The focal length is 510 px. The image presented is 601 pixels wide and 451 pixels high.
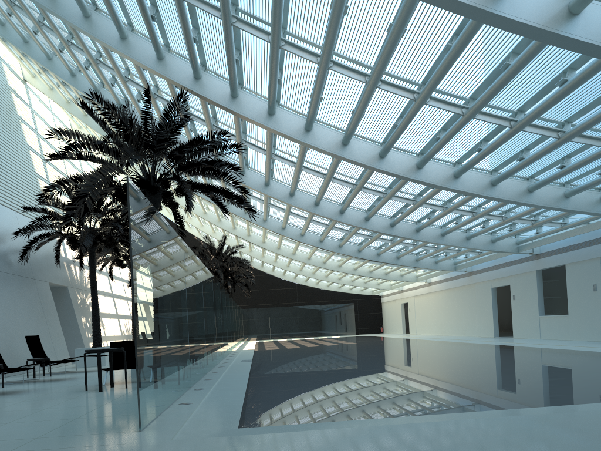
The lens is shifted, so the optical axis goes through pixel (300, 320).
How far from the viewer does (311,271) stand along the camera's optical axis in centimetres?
3673

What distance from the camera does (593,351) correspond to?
12923 millimetres

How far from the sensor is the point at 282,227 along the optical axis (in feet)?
79.5

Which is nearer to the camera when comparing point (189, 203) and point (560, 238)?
point (189, 203)

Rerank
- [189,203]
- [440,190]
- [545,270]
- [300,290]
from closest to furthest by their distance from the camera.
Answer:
[189,203]
[440,190]
[545,270]
[300,290]

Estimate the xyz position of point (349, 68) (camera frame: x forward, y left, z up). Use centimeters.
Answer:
(940, -90, 463)

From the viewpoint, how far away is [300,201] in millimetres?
18384

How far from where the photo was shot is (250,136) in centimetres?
1531

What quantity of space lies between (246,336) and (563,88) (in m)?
34.9

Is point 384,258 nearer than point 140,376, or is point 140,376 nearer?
point 140,376

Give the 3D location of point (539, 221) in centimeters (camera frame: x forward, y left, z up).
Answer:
(1569, -733, 304)

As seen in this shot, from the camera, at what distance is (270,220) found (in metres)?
24.4

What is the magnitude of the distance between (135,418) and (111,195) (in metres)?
7.78

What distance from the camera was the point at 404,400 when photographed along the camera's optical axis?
21.9 ft

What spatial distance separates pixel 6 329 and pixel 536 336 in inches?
724

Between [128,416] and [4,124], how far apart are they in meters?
18.4

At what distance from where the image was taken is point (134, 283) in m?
5.35

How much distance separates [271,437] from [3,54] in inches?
963

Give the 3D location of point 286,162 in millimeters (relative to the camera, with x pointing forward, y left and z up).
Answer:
(15429, 416, 4774)

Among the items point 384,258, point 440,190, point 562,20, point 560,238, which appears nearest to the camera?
point 562,20

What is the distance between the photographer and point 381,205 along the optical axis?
644 inches

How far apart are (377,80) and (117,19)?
20.5ft

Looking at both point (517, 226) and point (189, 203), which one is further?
point (517, 226)
